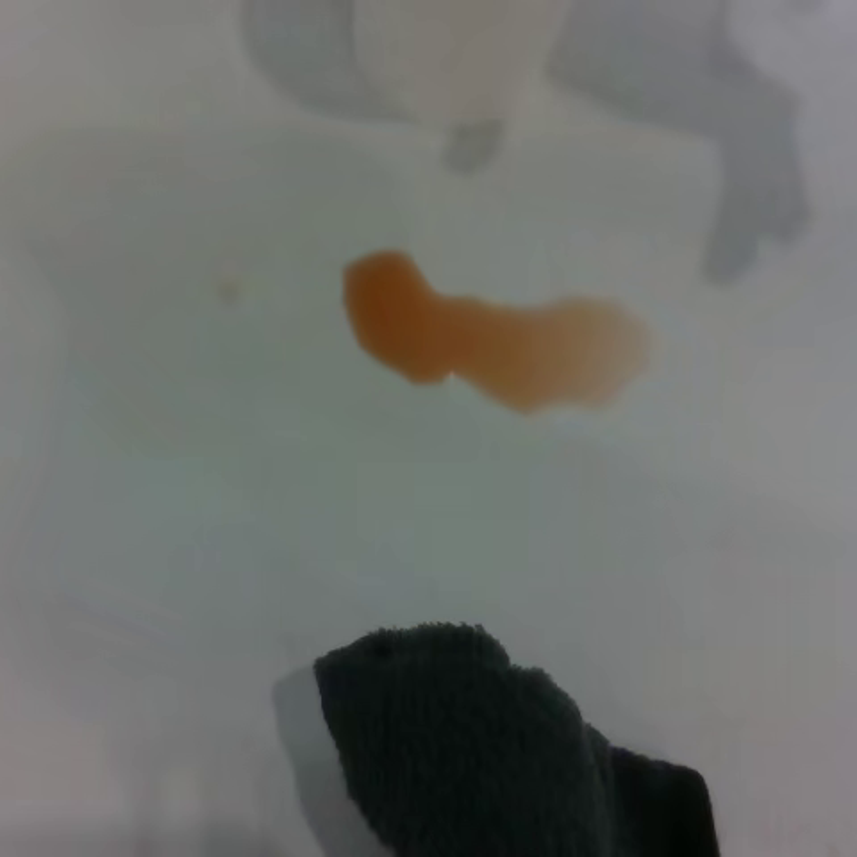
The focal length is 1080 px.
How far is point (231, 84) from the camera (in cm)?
30.1
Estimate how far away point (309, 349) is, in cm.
26.4
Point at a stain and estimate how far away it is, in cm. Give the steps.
Position in the image: (575, 349)
Opposite edges: (346, 306), (638, 373)
Span in pixels = sqrt((638 - 346)**2 + (373 - 306)**2) = 300 px
Actual span ~ 7.4 cm
Depth = focal length * actual span / span in pixels = 1080 * 7.4 / 300 = 26.6 cm
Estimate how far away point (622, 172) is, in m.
0.30
